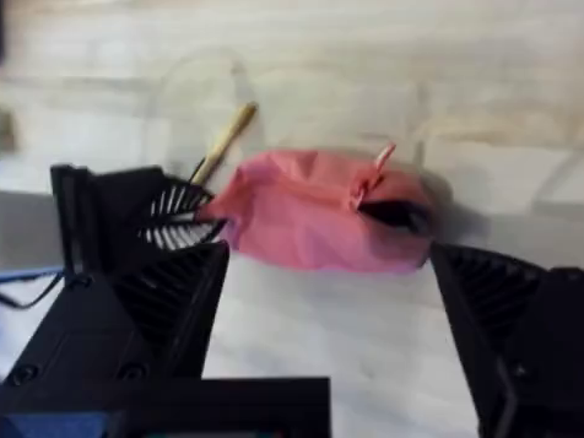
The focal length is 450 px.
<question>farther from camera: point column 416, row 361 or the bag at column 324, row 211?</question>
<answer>point column 416, row 361</answer>
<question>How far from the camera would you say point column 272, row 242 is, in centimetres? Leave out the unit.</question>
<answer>39.0</answer>
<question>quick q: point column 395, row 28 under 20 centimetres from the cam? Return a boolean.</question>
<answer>false</answer>
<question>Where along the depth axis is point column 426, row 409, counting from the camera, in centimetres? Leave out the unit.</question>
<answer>38.1</answer>
